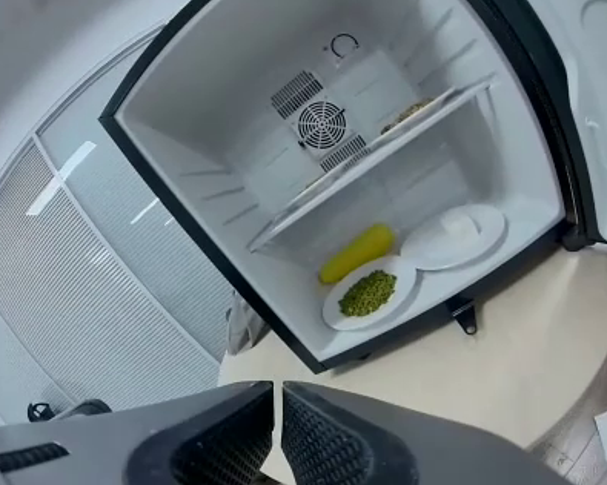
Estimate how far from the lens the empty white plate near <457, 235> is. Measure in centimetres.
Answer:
28.6cm
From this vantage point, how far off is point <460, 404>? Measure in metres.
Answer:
0.175m
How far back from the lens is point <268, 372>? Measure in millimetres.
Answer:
422mm
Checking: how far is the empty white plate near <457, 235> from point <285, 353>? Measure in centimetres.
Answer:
37.6cm
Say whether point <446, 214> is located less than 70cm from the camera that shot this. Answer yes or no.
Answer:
yes
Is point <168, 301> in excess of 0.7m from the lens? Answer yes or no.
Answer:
yes
